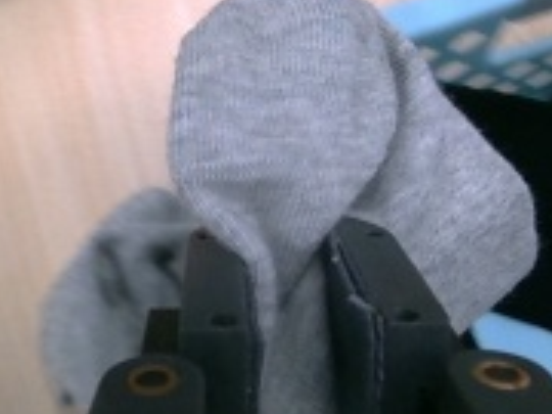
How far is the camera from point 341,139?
0.306ft

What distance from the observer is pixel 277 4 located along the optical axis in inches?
3.89

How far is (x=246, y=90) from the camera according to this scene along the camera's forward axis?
9.3 centimetres

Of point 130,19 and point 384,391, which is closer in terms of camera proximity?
point 384,391

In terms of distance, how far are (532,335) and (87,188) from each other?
0.172m

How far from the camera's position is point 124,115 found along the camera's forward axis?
0.259 m

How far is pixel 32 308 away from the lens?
23.8 cm

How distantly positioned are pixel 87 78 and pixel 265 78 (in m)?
0.186

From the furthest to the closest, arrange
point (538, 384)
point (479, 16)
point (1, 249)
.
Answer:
point (1, 249) > point (479, 16) > point (538, 384)

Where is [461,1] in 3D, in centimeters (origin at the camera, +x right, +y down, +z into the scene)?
(4.9, -5.5, 18.4)

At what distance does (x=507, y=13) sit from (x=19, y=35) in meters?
0.183

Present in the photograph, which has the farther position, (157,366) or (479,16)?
(479,16)

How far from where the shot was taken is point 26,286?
240mm

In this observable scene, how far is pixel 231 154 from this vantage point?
8.9 cm

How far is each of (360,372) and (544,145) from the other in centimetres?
19.3

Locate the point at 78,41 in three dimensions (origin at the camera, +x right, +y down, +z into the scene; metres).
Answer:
(-0.080, -0.067, 0.265)

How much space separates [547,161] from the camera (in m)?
0.249

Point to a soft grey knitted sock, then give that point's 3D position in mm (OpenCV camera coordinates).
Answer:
(314, 142), at (5, -9, 92)
